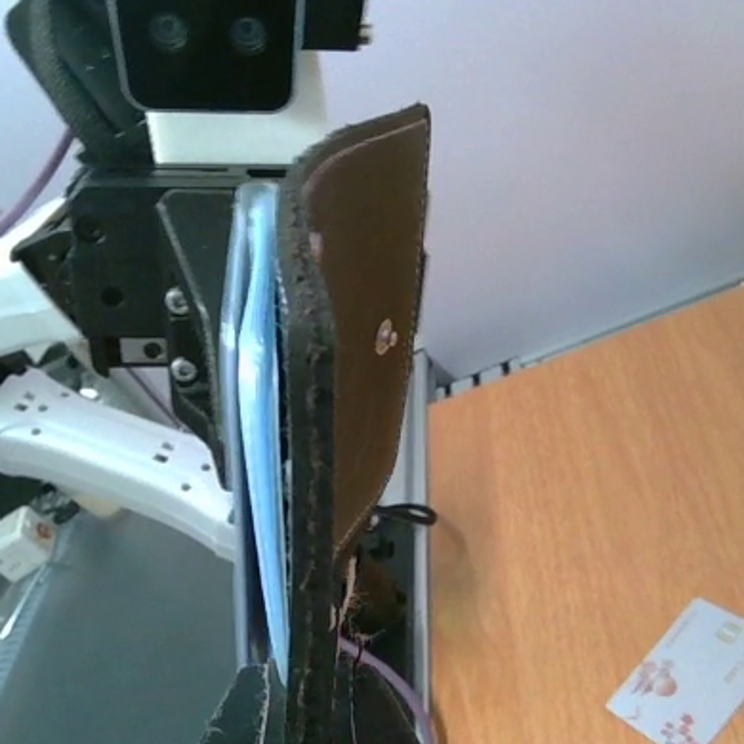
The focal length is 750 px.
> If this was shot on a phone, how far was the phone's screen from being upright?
31°
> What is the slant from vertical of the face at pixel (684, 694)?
88°
